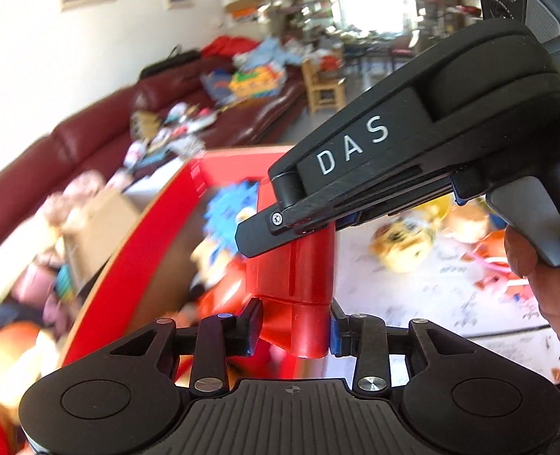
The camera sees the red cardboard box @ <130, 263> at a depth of 0.35 meters.
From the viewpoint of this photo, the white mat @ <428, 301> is 0.41 meters away.
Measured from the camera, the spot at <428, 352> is 0.07 meters away.
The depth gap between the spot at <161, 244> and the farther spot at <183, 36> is 1.62 meters.
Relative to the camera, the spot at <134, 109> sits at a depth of 1.48 meters.
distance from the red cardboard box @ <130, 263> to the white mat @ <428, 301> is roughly 0.47 meters
